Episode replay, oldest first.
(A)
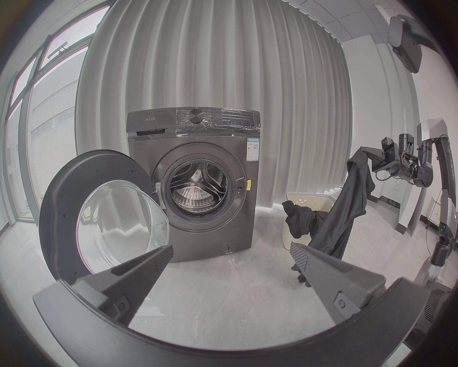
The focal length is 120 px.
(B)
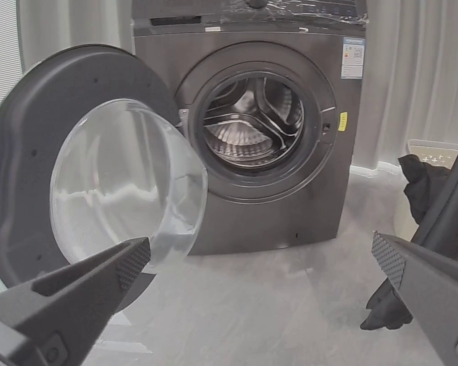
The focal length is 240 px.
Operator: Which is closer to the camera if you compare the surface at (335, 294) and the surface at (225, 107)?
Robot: The surface at (335, 294).
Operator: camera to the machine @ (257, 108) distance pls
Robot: ~84.0 cm.
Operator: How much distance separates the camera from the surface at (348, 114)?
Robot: ~56.9 cm.
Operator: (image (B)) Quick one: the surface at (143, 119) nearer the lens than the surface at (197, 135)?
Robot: Yes.
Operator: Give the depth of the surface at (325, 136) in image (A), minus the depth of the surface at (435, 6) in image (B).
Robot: 54.7 cm.
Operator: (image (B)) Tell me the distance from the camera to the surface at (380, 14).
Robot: ~76.3 cm.
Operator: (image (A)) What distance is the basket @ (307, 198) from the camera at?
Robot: ~83.2 cm.
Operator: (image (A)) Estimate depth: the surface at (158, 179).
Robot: ~49.1 cm.
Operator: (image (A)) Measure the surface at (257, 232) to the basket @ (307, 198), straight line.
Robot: ~47.0 cm.
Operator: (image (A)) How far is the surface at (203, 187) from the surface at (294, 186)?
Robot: ~105.7 cm.
